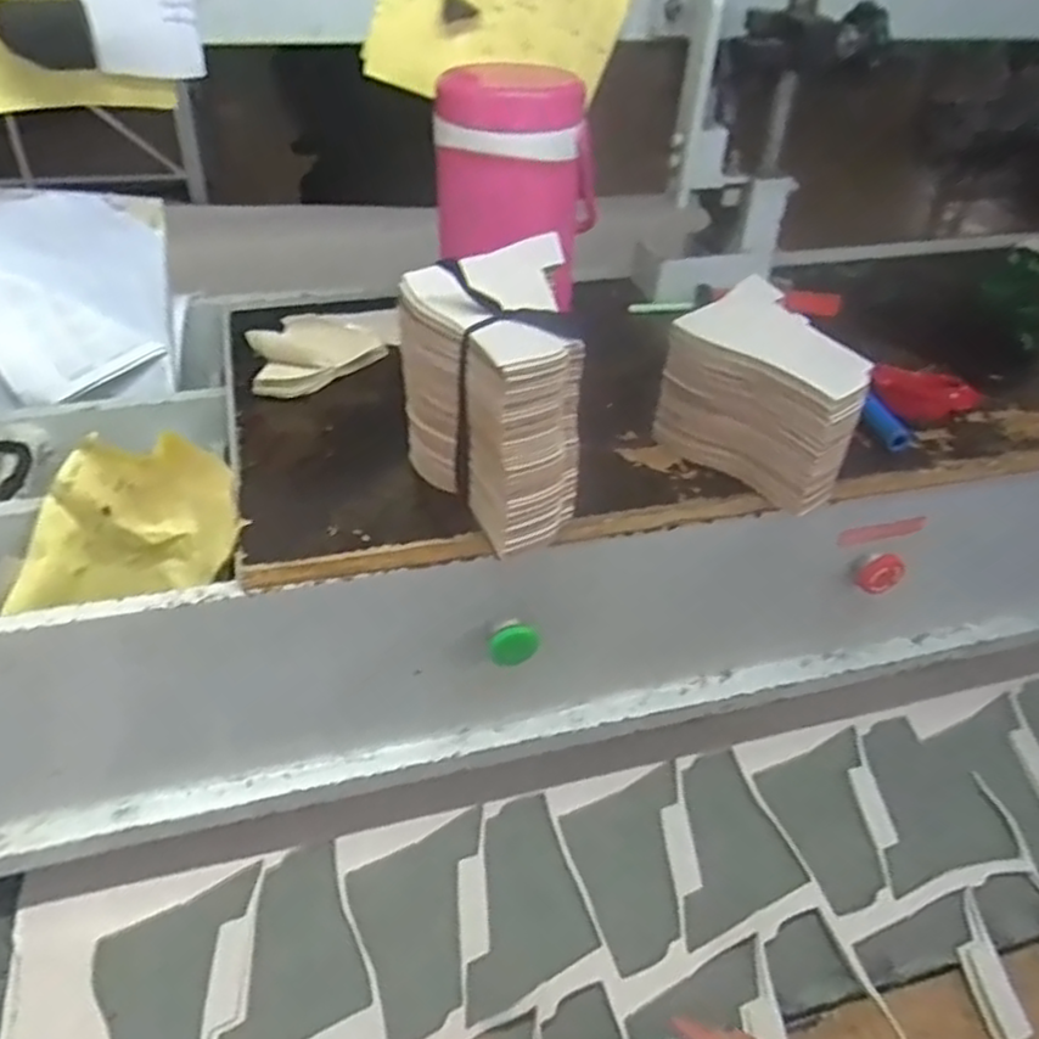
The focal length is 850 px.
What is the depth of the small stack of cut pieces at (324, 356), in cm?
73.3
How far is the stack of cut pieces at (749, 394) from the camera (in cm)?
63.1
